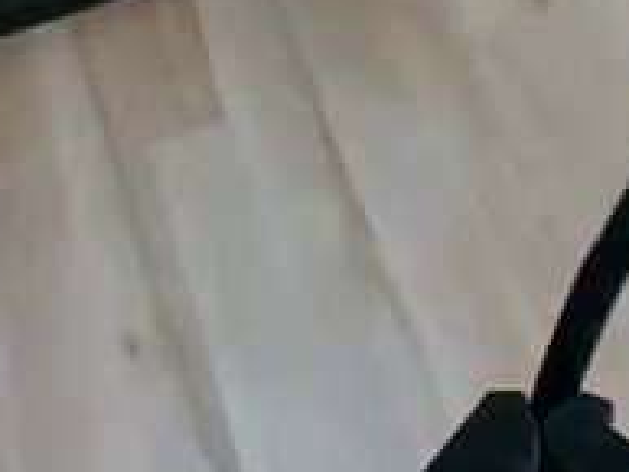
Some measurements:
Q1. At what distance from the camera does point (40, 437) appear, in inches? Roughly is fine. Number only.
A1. 18

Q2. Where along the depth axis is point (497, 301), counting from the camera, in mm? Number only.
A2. 455

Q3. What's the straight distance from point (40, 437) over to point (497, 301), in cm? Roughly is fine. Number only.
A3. 20

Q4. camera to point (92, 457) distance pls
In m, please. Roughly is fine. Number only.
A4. 0.45

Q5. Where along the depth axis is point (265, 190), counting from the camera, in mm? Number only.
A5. 510

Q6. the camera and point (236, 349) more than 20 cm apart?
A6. yes

